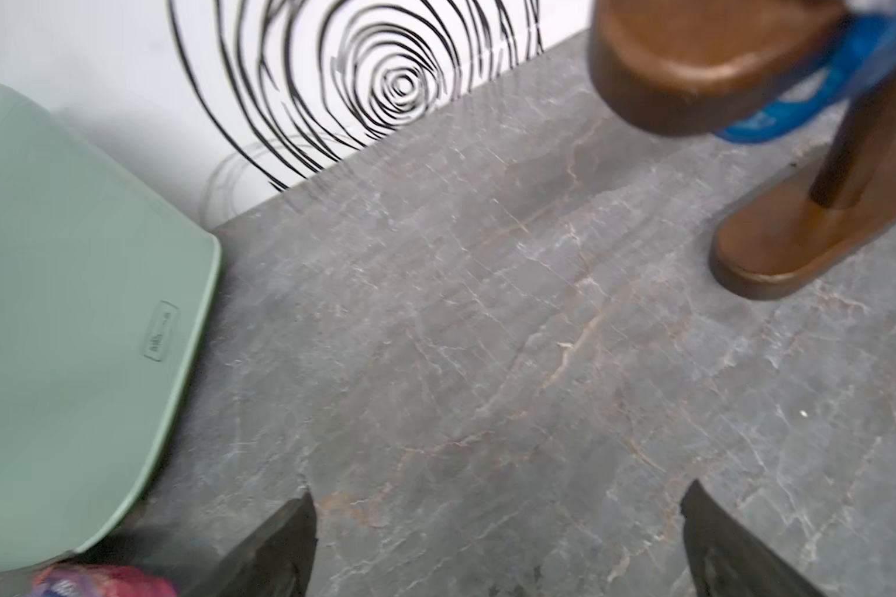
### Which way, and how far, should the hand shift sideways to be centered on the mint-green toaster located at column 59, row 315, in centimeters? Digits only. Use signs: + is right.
-23.5

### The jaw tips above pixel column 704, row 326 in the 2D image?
no

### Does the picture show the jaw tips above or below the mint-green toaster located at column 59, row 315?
below

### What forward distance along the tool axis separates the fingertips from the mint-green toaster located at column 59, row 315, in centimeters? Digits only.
12.1

